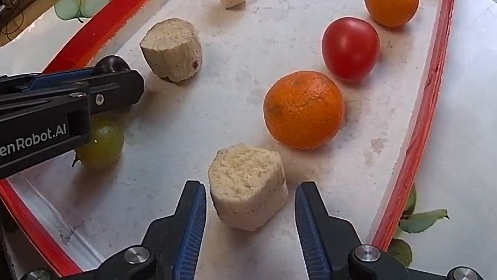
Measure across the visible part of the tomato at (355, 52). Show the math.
Physical size ≈ 3.1 cm
Edges: (325, 30), (374, 66)
Apparent size = √((374 − 325)² + (66 − 30)²) = 61 px
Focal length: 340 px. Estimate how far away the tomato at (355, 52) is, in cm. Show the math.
Distance from the camera = focal length × physical size / apparent size = 340 × 3.1 / 61 = 17.3 cm
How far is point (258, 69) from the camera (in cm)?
19.2
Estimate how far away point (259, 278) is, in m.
0.13
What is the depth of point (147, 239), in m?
0.09
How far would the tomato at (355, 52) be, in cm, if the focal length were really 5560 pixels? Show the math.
Distance from the camera = focal length × physical size / apparent size = 5560 × 3.1 / 61 = 282.6 cm
